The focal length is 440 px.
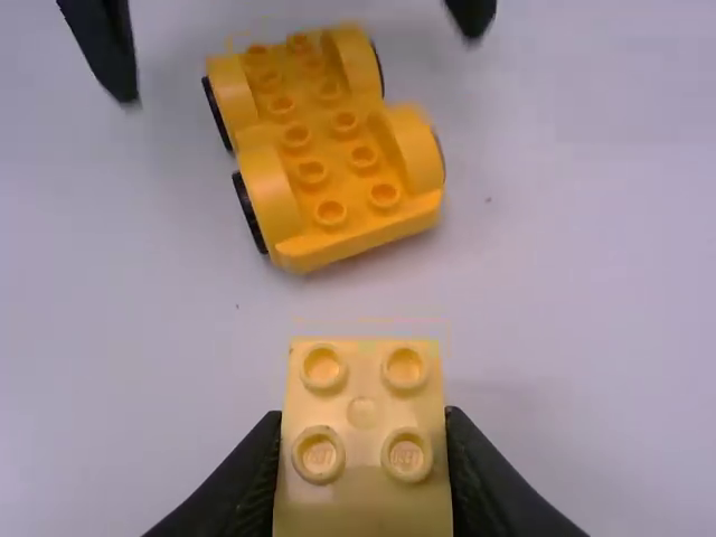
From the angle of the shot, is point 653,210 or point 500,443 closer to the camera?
point 500,443

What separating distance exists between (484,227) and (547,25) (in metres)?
0.120

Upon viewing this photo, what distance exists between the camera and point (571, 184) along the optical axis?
0.496 ft

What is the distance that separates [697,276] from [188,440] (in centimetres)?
15.4

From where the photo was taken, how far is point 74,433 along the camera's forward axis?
0.116m

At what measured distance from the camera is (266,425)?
8.3cm

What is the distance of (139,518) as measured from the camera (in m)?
0.106

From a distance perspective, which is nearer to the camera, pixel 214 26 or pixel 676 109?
pixel 676 109

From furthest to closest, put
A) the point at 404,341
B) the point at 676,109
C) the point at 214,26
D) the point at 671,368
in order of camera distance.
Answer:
the point at 214,26 > the point at 676,109 > the point at 671,368 > the point at 404,341

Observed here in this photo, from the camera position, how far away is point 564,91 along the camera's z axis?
6.89 inches

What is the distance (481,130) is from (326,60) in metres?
0.063

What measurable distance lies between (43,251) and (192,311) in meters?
0.061

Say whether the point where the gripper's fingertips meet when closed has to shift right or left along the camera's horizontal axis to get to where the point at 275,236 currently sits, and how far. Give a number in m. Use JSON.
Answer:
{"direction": "left", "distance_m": 0.023}

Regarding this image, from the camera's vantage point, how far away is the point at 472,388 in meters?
0.118

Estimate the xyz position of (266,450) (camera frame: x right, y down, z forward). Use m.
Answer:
(-0.016, 0.030, 0.075)

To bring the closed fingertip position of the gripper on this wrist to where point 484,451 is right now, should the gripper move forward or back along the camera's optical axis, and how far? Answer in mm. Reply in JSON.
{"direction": "back", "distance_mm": 23}

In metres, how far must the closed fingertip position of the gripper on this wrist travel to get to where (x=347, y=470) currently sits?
0.011

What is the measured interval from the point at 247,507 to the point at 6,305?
0.399ft

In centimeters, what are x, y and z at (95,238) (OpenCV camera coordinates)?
(-9.0, -1.2, 14.8)

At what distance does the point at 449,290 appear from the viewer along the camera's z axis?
0.133 meters

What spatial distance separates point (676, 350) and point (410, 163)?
0.090m

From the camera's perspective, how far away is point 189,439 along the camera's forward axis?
0.114 m

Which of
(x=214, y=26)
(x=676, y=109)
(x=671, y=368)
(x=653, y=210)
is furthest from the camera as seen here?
(x=214, y=26)

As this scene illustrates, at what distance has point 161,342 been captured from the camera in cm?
12.8

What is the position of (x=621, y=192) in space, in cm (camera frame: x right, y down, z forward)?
(8.9, -2.8, 14.8)

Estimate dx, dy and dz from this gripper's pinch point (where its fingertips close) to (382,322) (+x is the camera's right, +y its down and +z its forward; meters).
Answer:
(0.006, -0.021, 0.034)
